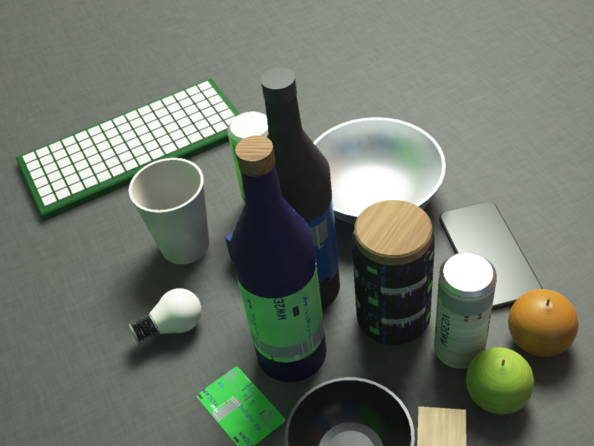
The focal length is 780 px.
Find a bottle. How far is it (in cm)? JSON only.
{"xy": [276, 270], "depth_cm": 67.8}
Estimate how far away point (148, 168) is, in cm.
90.1
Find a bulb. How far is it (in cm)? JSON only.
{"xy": [169, 315], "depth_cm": 84.0}
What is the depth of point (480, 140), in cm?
103.1
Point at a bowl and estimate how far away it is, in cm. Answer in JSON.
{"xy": [380, 164], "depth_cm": 100.7}
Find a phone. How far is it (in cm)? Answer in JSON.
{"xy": [494, 245], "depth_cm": 90.2}
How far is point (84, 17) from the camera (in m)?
1.318
